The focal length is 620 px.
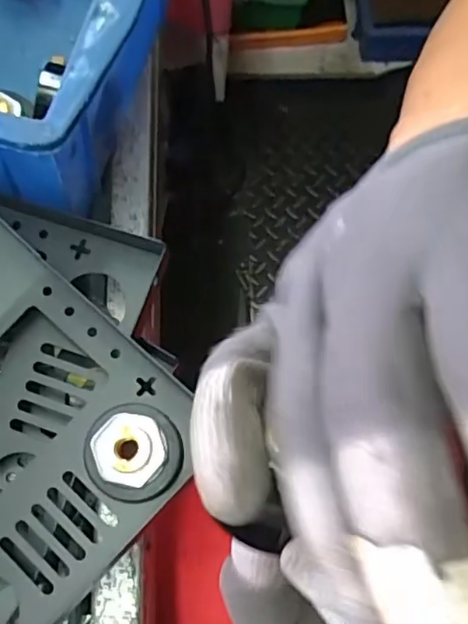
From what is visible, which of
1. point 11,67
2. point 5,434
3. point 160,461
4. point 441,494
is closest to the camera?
point 441,494

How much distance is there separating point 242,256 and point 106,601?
3.166 ft

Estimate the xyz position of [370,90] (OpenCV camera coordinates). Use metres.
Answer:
(0.263, -0.422, 1.370)

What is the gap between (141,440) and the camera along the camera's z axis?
22.9cm

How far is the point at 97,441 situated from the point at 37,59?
22.3 cm

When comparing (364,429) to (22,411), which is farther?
(22,411)

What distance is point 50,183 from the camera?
28.6 cm

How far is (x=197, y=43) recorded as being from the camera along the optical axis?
744 millimetres

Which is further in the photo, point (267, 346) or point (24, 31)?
point (24, 31)

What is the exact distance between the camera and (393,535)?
0.342 feet

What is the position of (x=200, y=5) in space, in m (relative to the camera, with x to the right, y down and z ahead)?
(-0.038, -0.305, 0.705)

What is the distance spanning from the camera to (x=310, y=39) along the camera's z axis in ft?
4.06

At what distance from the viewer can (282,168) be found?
1265mm

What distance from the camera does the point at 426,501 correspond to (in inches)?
4.20

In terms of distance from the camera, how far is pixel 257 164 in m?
1.25

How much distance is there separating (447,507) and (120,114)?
0.29 meters

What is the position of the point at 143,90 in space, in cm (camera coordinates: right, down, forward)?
(-5.0, -11.6, 36.0)

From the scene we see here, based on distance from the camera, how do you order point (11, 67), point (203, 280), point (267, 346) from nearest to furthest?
point (267, 346) → point (11, 67) → point (203, 280)

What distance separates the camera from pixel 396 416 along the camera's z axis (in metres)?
0.11

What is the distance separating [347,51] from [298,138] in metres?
0.19

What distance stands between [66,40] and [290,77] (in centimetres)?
94.6

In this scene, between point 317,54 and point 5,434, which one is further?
point 317,54
